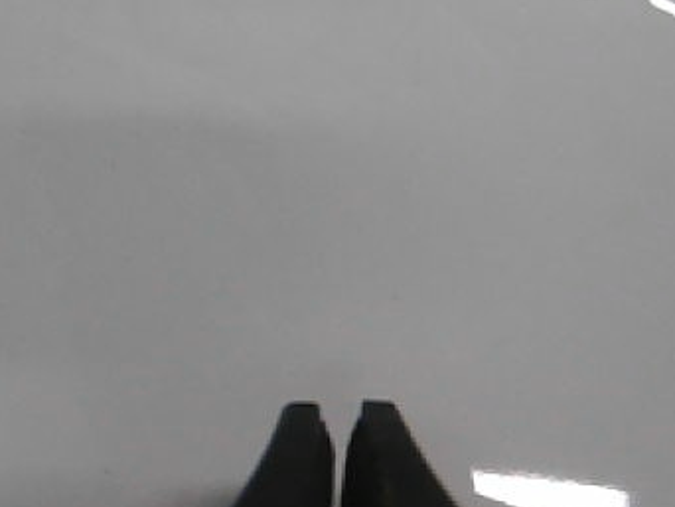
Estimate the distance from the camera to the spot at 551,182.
It's 6.5 in away.
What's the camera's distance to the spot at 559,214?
I'd say 6.4 in.
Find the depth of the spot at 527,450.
It's roughly 6.2 in from the lens.
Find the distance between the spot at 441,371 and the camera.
Roughly 6.3 in.
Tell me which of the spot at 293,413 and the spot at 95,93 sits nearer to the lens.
It looks like the spot at 293,413 is nearer.
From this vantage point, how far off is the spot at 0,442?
The spot at 0,442 sits about 6.2 in away.
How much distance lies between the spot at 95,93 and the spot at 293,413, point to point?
It's about 3.2 in.
